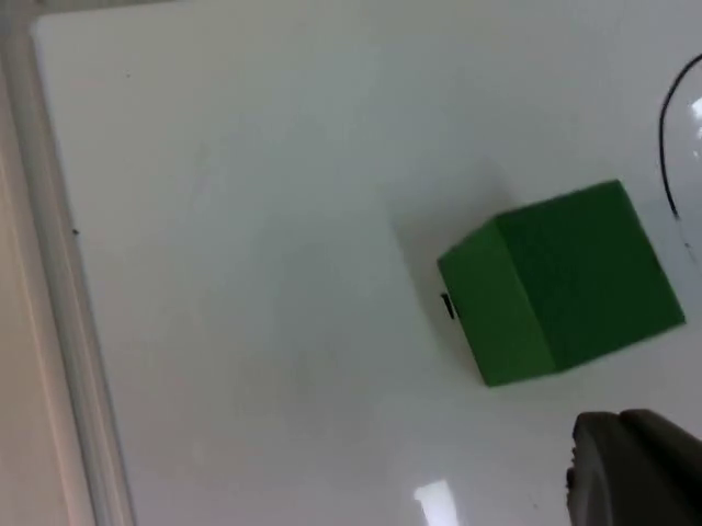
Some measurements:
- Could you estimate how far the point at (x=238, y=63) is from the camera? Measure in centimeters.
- approx. 26.1 cm
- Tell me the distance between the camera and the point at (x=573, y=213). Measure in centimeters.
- approx. 20.4 cm
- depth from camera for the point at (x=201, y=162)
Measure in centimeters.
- approx. 24.6 cm
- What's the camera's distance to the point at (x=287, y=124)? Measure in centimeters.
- approx. 25.8 cm
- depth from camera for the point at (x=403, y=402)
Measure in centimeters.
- approx. 23.8 cm
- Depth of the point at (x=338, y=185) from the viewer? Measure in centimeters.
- approx. 25.6 cm
